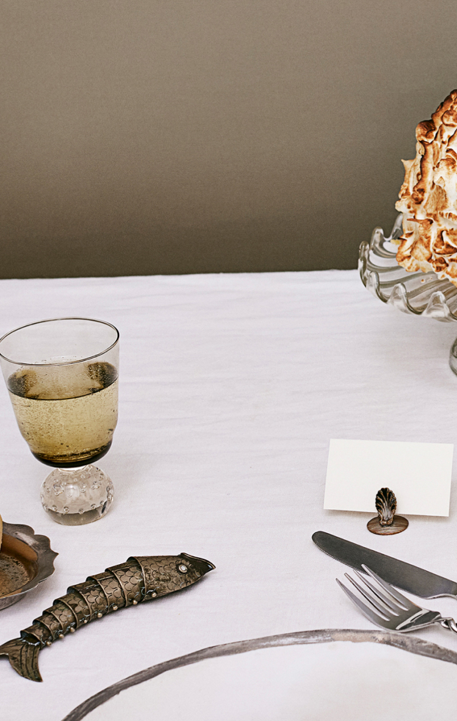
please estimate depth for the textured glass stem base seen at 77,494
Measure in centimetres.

76.3 centimetres

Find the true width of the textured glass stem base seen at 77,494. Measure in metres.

0.051 metres

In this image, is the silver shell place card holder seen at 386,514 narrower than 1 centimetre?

nope

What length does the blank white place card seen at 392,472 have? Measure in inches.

3.5 inches

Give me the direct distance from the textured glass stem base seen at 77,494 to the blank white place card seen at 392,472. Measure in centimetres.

22.4 centimetres

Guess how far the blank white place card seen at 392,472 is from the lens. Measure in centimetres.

77.5 centimetres

